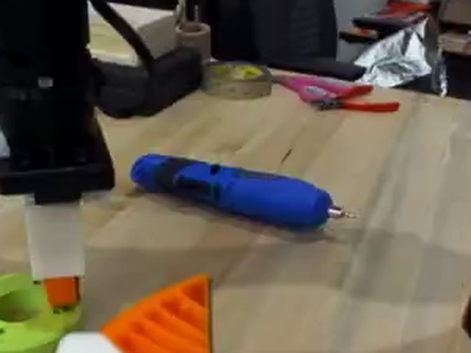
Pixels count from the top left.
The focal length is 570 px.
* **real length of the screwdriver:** 23.1 centimeters.
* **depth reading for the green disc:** 39.0 centimeters.
